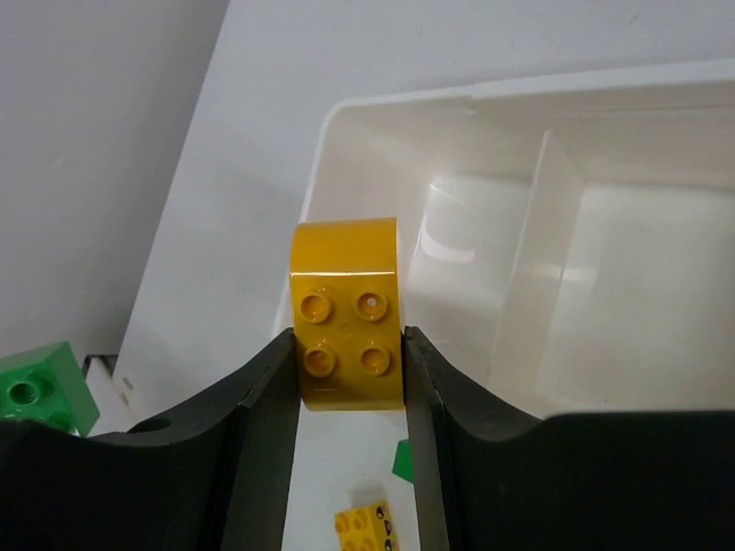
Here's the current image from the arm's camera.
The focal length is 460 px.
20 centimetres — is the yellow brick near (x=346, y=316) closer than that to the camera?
Yes
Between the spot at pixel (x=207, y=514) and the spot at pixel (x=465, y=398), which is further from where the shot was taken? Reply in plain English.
The spot at pixel (x=465, y=398), by depth.
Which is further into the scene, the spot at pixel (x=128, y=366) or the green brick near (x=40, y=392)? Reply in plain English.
The spot at pixel (x=128, y=366) is farther.
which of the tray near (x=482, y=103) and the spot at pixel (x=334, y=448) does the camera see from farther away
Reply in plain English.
That's the spot at pixel (x=334, y=448).
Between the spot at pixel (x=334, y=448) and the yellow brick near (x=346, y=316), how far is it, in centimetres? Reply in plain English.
About 22.6 centimetres apart.
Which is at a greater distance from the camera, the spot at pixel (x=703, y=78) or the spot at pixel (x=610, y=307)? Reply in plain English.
It would be the spot at pixel (x=610, y=307).
